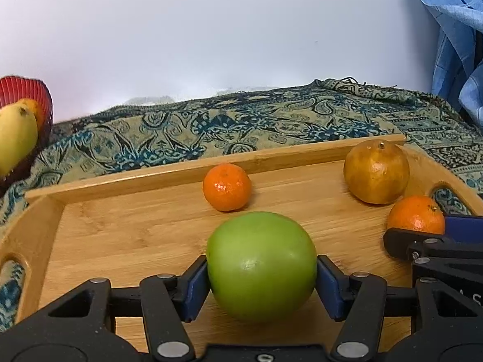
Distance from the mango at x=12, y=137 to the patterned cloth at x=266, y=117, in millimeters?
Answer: 325 mm
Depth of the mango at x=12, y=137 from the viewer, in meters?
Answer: 0.265 m
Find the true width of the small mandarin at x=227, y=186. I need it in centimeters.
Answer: 3.7 cm
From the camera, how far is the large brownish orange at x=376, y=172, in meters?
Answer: 0.213 m
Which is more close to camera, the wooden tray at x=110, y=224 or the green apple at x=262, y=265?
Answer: The green apple
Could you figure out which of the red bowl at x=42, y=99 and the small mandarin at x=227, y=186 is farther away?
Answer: The red bowl
